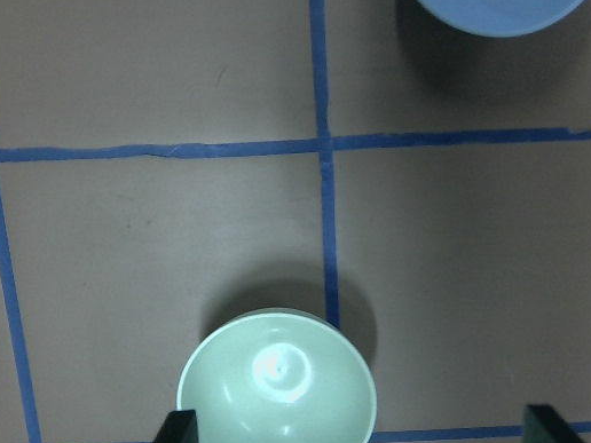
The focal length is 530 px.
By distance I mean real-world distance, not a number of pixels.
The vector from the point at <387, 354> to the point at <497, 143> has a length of 18.0 cm.
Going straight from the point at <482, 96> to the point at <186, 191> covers 22.3 cm.
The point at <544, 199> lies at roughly 38.8 cm from the camera.
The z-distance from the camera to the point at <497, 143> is 38.0 cm.
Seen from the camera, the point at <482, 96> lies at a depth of 37.3 cm.
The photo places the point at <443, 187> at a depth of 38.7 cm.
